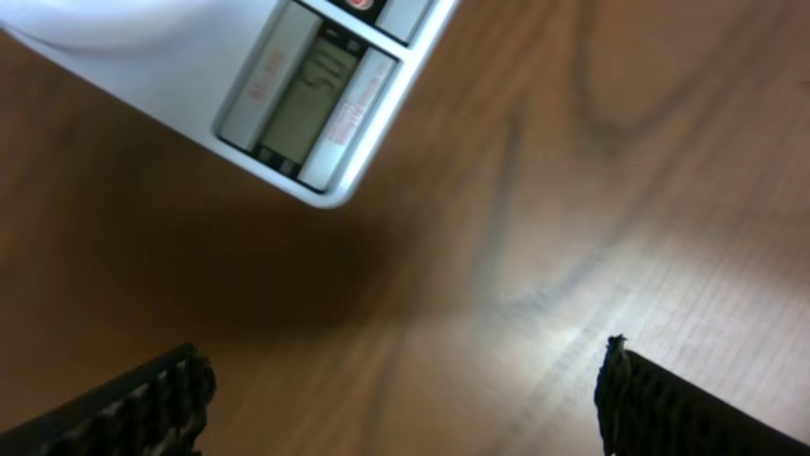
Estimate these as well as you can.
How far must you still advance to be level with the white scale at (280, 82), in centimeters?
11.2 centimeters.
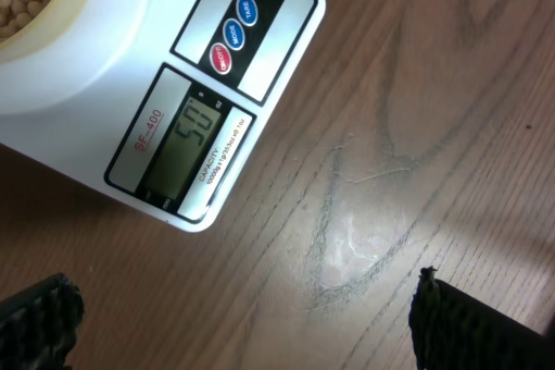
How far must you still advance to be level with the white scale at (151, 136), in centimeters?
9.9 centimeters.
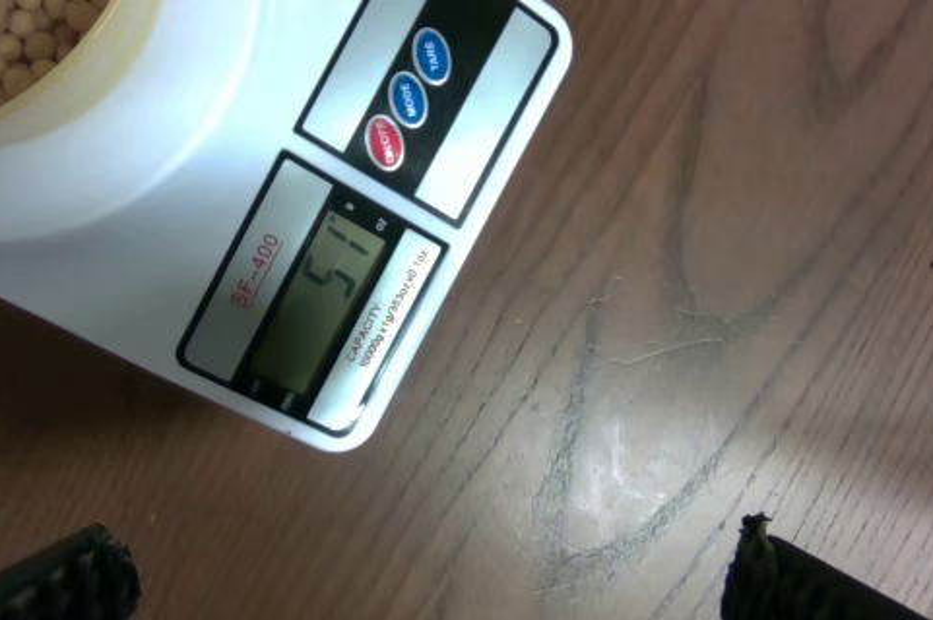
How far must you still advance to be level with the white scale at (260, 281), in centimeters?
10.0 centimeters.
